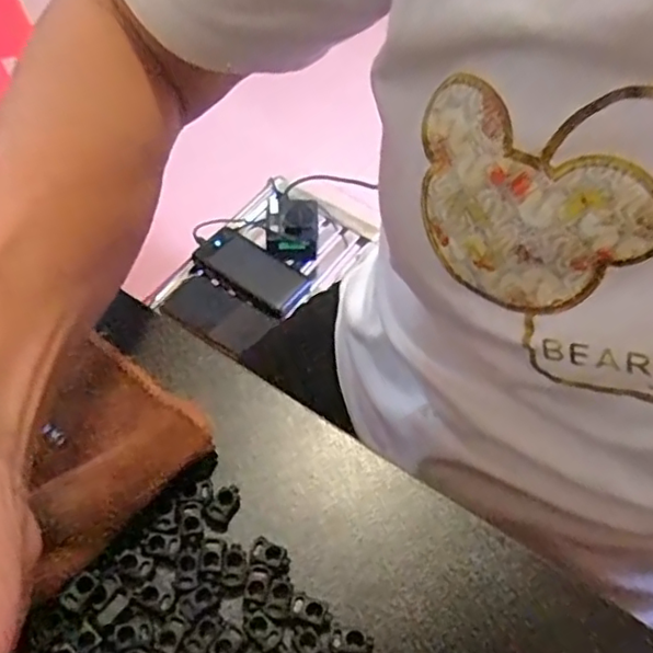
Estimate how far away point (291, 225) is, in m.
0.885
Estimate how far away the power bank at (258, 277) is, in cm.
87.1
